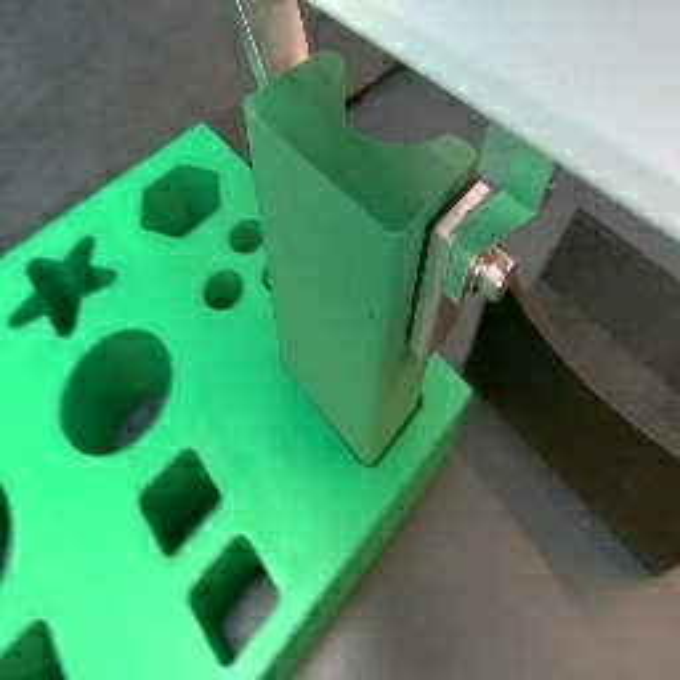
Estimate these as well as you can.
### If you measured straight from the spot at pixel <232, 336> to the spot at pixel <678, 288> with a ruler, what would you get? Answer in centimeters. Reply in plain English.
Roughly 24.7 cm in a straight line.

### Let me know the depth of the spot at pixel <325, 439>. Answer in centimeters. Reply in plain English.
18.3 cm from the camera.

### Which is nearer to us in this shot, the spot at pixel <428, 160> or the spot at pixel <232, 336>? Reply in plain English.
The spot at pixel <428, 160> is the nearer one.

